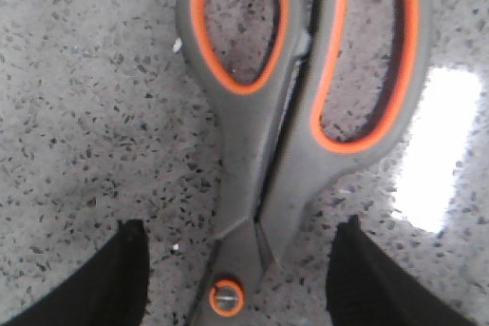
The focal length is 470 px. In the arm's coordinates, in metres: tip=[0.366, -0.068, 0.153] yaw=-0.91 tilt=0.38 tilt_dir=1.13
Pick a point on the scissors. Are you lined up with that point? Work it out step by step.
Scissors: at (281, 159)
Where the gripper would land: (252, 228)
Gap right in the picture: about 0.009 m
Gap up in the picture: about 0.021 m
Picture right, in the arm's axes = (cos(yaw), sin(yaw)) = (cos(-0.91), sin(-0.91)) = (0.614, -0.790)
Picture up, in the arm's axes = (-sin(yaw), cos(yaw)) = (0.790, 0.614)
Move = gap right * picture right + gap up * picture up = 0.009 * (0.614, -0.790) + 0.021 * (0.790, 0.614) = (0.022, 0.006) m
Target = tip + move = (0.366, -0.068) + (0.022, 0.006) = (0.388, -0.062) m
Length of the move = sqrt(0.022^2 + 0.006^2) = 0.023 m
Lined up (within 0.02 m)? 0.023 >= 0.02, so no
